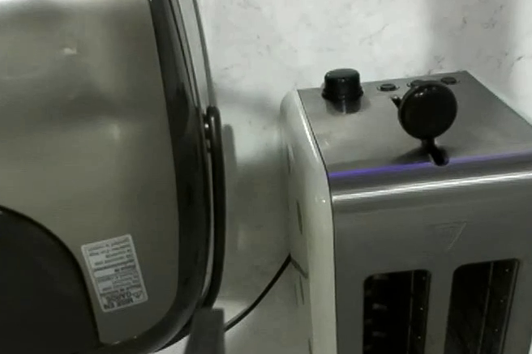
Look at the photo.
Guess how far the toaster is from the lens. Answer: 331 mm
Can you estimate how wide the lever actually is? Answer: 32 mm
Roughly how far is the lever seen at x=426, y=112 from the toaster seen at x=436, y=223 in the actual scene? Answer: 62 mm
